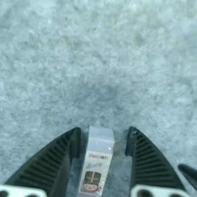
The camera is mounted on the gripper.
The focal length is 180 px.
<question>Next, the distance between the box located at <97, 164> and the spot at <16, 86>.
(1) 11 centimeters (2) 4 centimeters (3) 7 centimeters</question>
<answer>3</answer>
<question>Along the viewing direction, how far away is the box located at <97, 164>?
(1) 11 centimeters (2) 20 centimeters (3) 3 centimeters (4) 6 centimeters</question>
<answer>1</answer>
<question>In this picture, how far from the camera is the spot at <68, 186>?
(1) 4 centimeters (2) 14 centimeters (3) 7 centimeters</question>
<answer>2</answer>
<question>For this image, determine the depth of the spot at <16, 86>.
(1) 6 centimeters (2) 3 centimeters (3) 11 centimeters (4) 1 centimeter</question>
<answer>3</answer>
<question>depth from camera for the spot at <147, 31>
(1) 33 centimeters (2) 5 centimeters (3) 18 centimeters (4) 10 centimeters</question>
<answer>4</answer>
<question>What's the camera depth reading for the spot at <108, 96>?
(1) 6 centimeters (2) 11 centimeters</question>
<answer>2</answer>
<question>In the actual world, the spot at <147, 31> is how far from the spot at <137, 178>?
(1) 5 centimeters (2) 7 centimeters</question>
<answer>2</answer>
